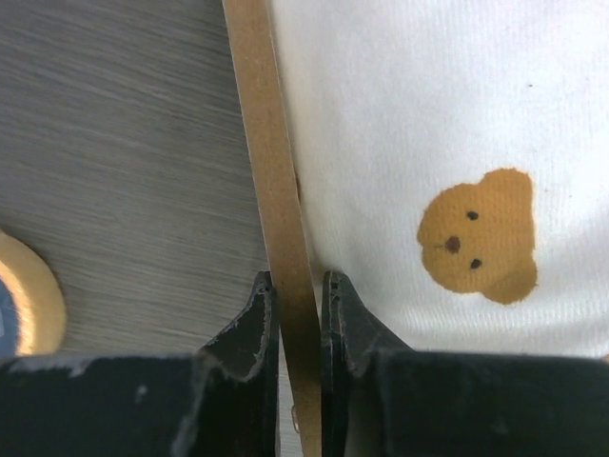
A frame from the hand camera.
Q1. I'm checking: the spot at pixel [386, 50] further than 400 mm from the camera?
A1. no

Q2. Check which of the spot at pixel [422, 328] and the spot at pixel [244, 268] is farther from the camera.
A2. the spot at pixel [244, 268]

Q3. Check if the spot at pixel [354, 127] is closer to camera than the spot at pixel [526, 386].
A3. no

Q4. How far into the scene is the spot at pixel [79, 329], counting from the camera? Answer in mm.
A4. 271 mm

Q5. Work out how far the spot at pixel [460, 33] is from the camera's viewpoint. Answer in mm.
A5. 171 mm

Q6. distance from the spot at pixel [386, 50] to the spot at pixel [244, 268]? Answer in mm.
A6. 165 mm

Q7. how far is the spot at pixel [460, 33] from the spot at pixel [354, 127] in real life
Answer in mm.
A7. 61 mm

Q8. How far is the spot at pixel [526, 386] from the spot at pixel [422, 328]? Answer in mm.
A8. 147 mm

